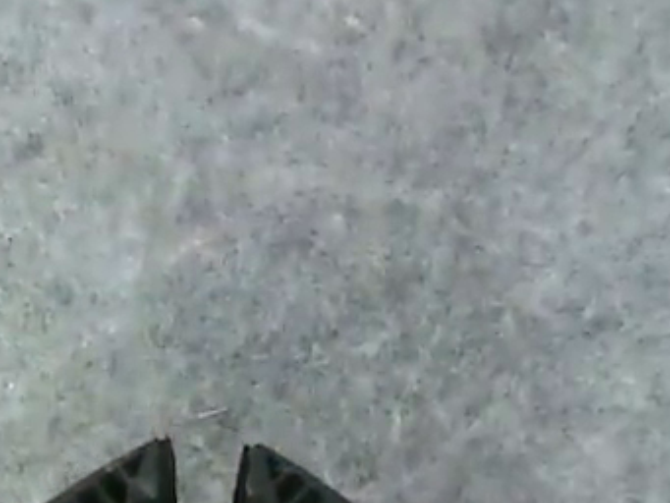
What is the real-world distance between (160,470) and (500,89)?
9.0 centimetres

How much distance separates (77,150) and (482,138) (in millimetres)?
71

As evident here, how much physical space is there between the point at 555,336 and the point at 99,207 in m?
0.08

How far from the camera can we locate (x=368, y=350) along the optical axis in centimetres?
15.3

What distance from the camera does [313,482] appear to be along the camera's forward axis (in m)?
0.12

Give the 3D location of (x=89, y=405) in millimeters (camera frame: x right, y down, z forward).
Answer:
(-41, 26, 146)

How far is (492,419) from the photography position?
0.503ft

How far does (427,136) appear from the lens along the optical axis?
0.16m

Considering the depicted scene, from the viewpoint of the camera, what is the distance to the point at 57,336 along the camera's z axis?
0.484ft

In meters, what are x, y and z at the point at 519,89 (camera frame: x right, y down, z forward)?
(0.032, -0.028, 0.164)

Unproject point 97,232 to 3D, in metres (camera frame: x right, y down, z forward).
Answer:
(-0.041, -0.003, 0.152)

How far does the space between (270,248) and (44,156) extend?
1.69 inches

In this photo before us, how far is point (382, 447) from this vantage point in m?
0.15

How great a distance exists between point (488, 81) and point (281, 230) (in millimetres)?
45

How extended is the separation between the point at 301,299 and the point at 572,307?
0.05m

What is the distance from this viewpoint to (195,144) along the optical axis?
0.16 metres

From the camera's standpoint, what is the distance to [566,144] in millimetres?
163

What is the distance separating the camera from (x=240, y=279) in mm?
153
